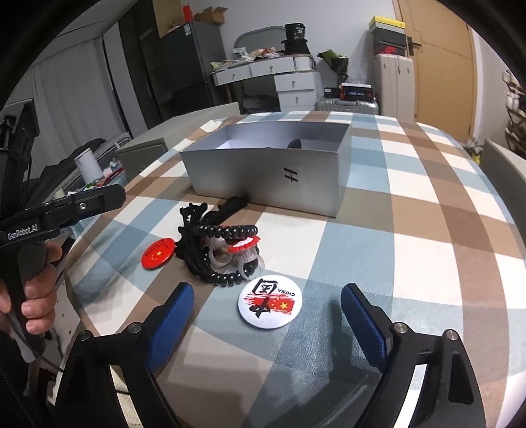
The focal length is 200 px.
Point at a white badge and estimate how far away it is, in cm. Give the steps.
Pixel: (270, 303)
Edges: (237, 307), (302, 296)
Span in pixels = √((302 − 237)² + (307 − 296)²) = 66 px
Physical span ≈ 4.3 cm
Depth = focal length × physical span / span in pixels = 200 × 4.3 / 66 = 13.0 cm
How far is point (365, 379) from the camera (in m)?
0.08
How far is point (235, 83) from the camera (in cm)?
178.5
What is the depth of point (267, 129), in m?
0.25
